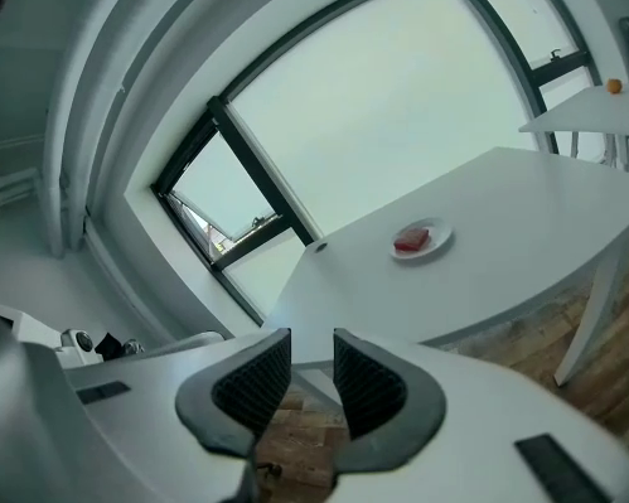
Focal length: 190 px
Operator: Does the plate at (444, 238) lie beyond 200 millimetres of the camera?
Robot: yes
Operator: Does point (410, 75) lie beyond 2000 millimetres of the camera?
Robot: no
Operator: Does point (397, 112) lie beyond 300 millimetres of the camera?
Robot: yes
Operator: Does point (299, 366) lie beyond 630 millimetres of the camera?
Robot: no
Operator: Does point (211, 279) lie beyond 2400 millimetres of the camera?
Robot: no
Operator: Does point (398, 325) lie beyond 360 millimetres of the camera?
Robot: no
